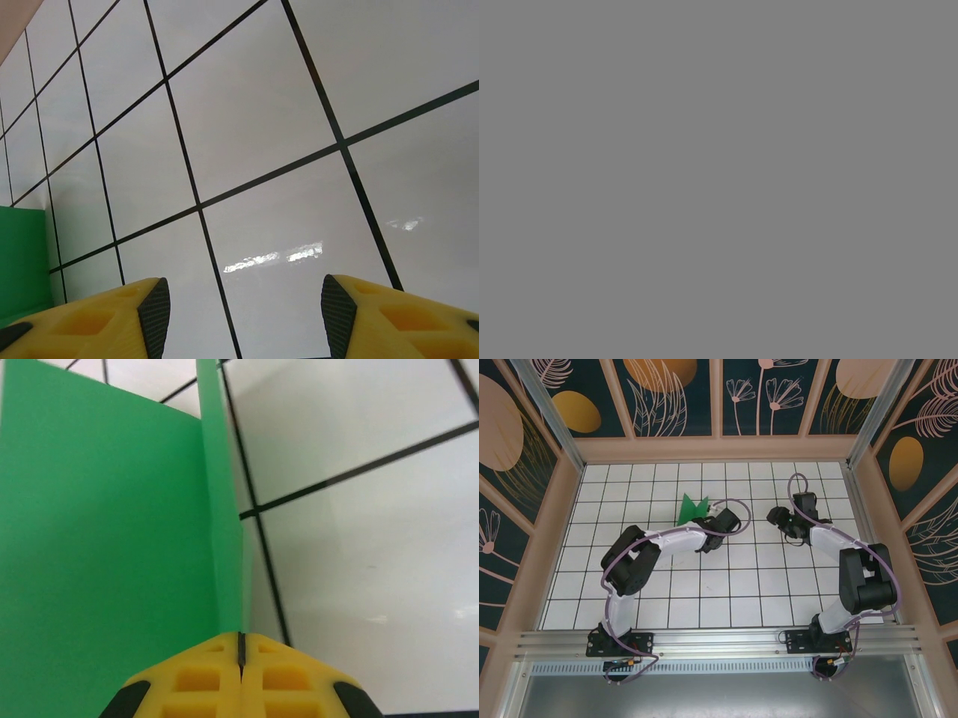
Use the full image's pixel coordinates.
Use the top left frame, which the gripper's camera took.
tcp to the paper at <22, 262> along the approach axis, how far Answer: 0.16 metres.
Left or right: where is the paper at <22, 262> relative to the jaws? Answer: Left.
